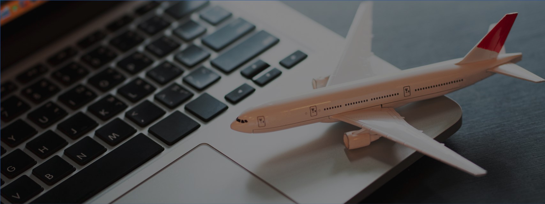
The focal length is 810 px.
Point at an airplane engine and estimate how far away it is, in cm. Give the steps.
Pixel: (359, 139)
Edges: (344, 141), (380, 137)
Size in the image = √((380 − 344)² + (141 − 137)²) = 36 px
Real size ≈ 1.7 cm
Distance from the camera = focal length × real size / size in the image = 810 × 1.7 / 36 = 38.2 cm
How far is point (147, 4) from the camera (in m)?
0.51
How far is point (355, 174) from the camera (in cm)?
37.5
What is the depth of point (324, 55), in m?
0.45
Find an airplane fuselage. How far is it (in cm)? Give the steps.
Pixel: (368, 94)
Edges: (231, 125), (518, 60)
Size in the image = √((518 − 231)² + (125 − 60)²) = 294 px
Real size ≈ 14.3 cm
Distance from the camera = focal length × real size / size in the image = 810 × 14.3 / 294 = 39.4 cm
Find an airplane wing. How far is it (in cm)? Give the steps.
Pixel: (406, 136)
Edges: (330, 116), (485, 172)
Size in the image = √((485 − 330)² + (172 − 116)²) = 165 px
Real size ≈ 7.7 cm
Distance from the camera = focal length × real size / size in the image = 810 × 7.7 / 165 = 37.8 cm
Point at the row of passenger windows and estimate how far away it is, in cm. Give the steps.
Pixel: (440, 85)
Edges: (414, 90), (463, 79)
Size in the image = √((463 − 414)² + (90 − 79)²) = 50 px
Real size ≈ 2.4 cm
Distance from the camera = focal length × real size / size in the image = 810 × 2.4 / 50 = 38.9 cm
